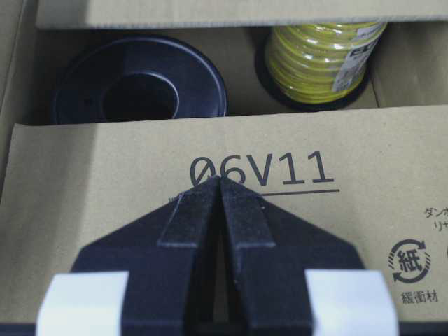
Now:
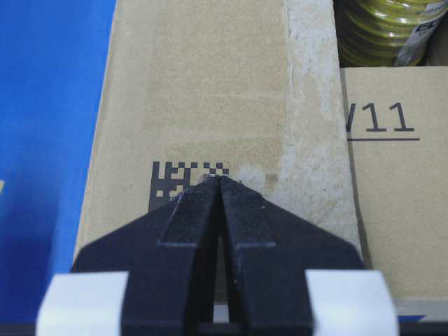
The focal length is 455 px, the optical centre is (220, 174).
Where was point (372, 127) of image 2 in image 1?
[289, 179]
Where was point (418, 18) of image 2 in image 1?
[351, 43]
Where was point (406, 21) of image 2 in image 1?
[339, 46]
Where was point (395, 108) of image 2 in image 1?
[314, 158]
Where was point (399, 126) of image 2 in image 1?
[318, 177]
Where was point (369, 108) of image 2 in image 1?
[286, 159]
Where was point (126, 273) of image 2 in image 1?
on the gripper
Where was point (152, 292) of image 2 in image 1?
on the gripper
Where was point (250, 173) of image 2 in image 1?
hidden
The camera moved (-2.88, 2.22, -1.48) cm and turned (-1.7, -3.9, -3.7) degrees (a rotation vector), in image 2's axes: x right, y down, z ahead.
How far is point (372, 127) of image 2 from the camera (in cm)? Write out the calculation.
Match in image 1: (289, 179)
Lens distortion: small
Without the rotation = (289, 179) rotated by (1.7, 3.9, 3.7) degrees = (321, 171)
Shift in x = 321 − 372 = -51 px
Pixels from centre = 321 − 220 = 101 px
Depth = (focal length × move right − pixels from centre × move ahead) / shift = (455 × (-2.88) − 101 × (-1.48)) / (-51) = (-1310.4 − (-149.48)) / (-51) = -1160.92 / (-51) = 22.8 cm
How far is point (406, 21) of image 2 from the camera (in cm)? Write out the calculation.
Match in image 1: (339, 46)
Lens distortion: small
Without the rotation = (339, 46) rotated by (1.7, 3.9, 3.7) degrees = (383, 38)
Shift in x = 383 − 406 = -23 px
Pixels from centre = 383 − 220 = 163 px
Depth = (focal length × move right − pixels from centre × move ahead) / shift = (455 × (-2.88) − 163 × (-1.48)) / (-23) = (-1310.4 − (-241.24)) / (-23) = -1069.16 / (-23) = 46.5 cm
